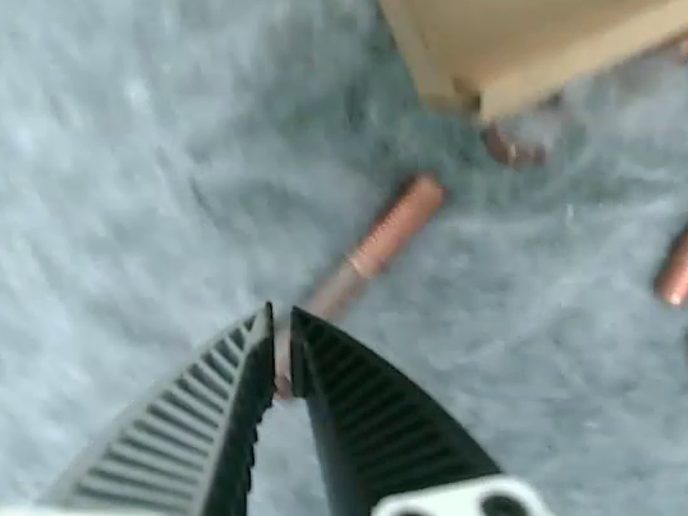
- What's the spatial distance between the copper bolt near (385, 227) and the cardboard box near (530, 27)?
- 60 millimetres
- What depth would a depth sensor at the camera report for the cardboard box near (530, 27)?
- 142 millimetres
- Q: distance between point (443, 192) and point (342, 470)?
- 85 millimetres
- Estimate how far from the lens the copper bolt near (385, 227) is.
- 153 millimetres
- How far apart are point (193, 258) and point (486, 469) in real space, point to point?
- 99 millimetres
